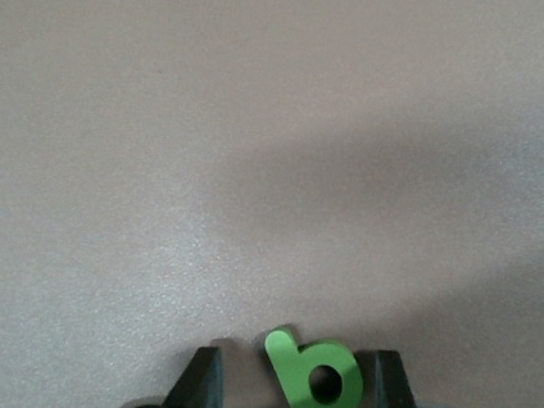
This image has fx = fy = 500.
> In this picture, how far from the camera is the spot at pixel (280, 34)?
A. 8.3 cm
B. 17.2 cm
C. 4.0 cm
B
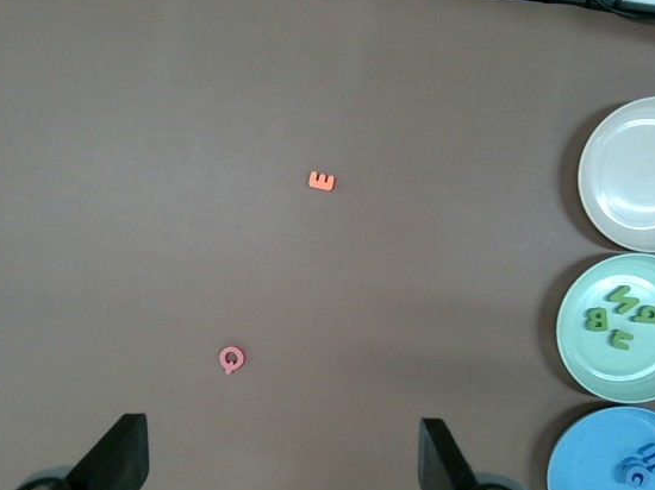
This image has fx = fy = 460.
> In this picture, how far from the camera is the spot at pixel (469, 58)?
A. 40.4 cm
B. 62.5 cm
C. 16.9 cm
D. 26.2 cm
B
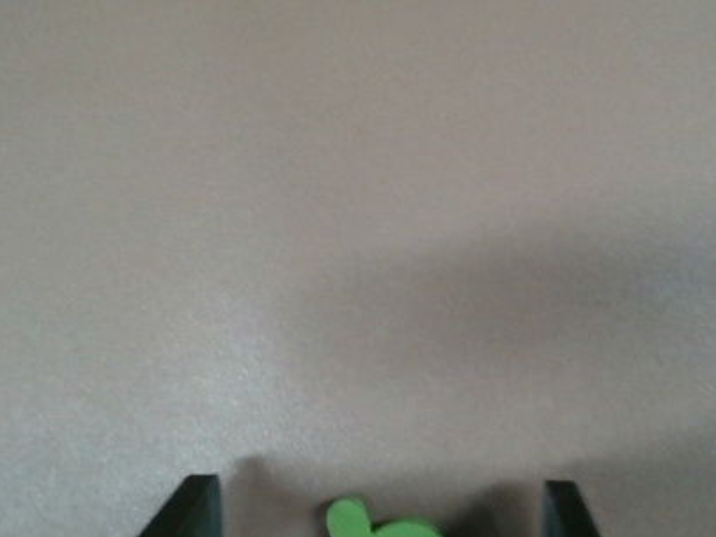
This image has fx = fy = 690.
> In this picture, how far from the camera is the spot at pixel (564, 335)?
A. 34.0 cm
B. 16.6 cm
B
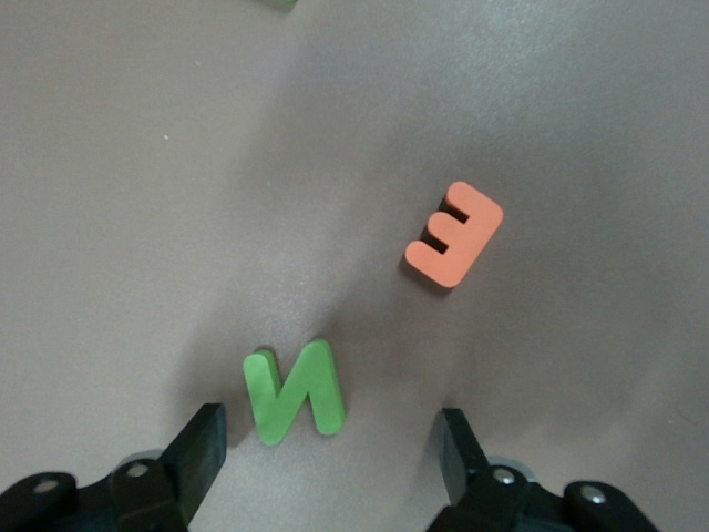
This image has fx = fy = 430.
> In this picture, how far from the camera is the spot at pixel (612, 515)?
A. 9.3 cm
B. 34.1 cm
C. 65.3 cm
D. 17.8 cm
A
